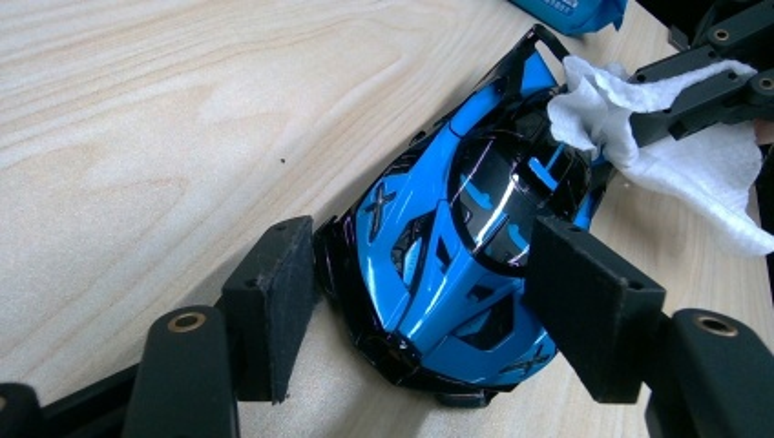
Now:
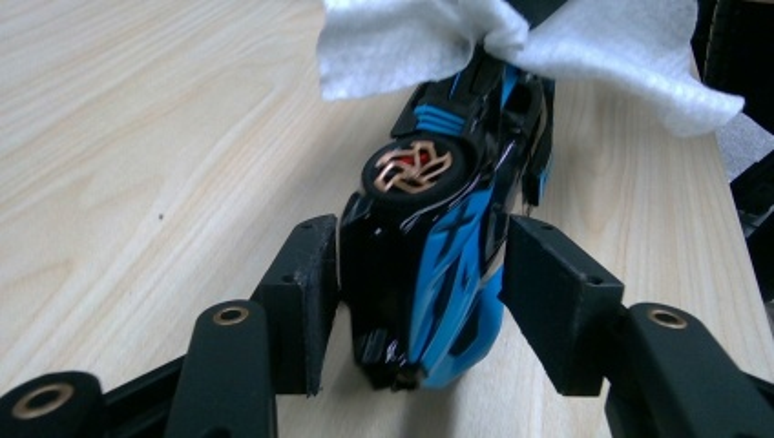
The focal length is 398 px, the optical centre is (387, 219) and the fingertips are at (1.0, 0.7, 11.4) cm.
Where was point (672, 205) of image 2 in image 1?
[729, 304]
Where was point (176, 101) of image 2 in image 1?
[305, 33]
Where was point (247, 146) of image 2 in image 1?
[372, 111]
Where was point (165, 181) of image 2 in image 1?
[289, 121]
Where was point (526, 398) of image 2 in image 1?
out of view
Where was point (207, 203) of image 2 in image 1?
[329, 161]
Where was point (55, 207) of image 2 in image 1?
[172, 109]
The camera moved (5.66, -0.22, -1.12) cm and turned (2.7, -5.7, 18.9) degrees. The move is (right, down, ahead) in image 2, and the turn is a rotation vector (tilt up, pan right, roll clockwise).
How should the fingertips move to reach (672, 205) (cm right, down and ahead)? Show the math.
Match in image 1: (729, 304)
Lens distortion: small
Without the rotation = (729, 304) rotated by (-2.7, 5.7, -18.9) degrees = (820, 198)
Parallax in x = 820 - 672 = 148 px
Pixels from centre = 820 - 387 = 433 px
Depth = (focal length * move right - pixels from centre * move ahead) / parallax = (398 * 5.66 - 433 * (-1.12)) / 148 = (2252.68 - (-484.96)) / 148 = 2737.64 / 148 = 18.5 cm
Right of the camera ≈ 13.4 cm
Down from the camera ≈ -0.7 cm
From the fingertips = (right, down, depth) - fingertips = (13.4, -0.7, 18.5) - (1.0, 0.7, 11.4) = (12.4, -1.4, 7.1) cm
Between the fingers? no
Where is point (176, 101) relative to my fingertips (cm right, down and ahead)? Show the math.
Match in image 1: (305, 33)
Lens distortion: small
Without the rotation = (305, 33) rotated by (-2.7, 5.7, -18.9) degrees = (296, 87)
Parallax in x = 296 - 176 = 120 px
Pixels from centre = 296 - 387 = -91 px
Depth = (focal length * move right - pixels from centre * move ahead) / parallax = (398 * 5.66 - (-91) * (-1.12)) / 120 = (2252.68 - 101.92) / 120 = 2150.76 / 120 = 17.9 cm
Right of the camera = (x - centre x) * depth / focal length = (176 - 387) * 17.9 / 398 = -9.5 cm
Down from the camera = (y - centre y) * depth / focal length = (101 - 219) * 17.9 / 398 = -5.3 cm
From the fingertips = (right, down, depth) - fingertips = (-9.5, -5.3, 17.9) - (1.0, 0.7, 11.4) = (-10.5, -6.0, 6.5) cm
Between the fingers? no
